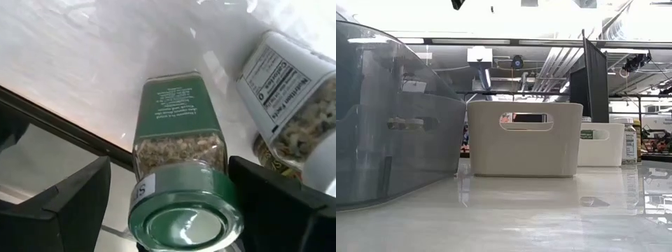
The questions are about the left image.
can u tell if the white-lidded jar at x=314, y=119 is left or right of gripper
right
